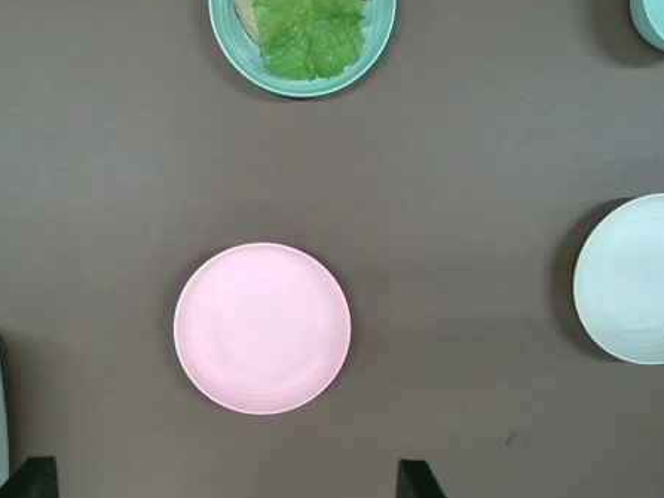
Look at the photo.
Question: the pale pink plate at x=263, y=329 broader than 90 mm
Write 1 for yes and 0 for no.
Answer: 1

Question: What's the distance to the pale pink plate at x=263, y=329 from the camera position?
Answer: about 669 mm

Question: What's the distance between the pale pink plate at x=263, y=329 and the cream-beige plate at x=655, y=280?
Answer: about 457 mm

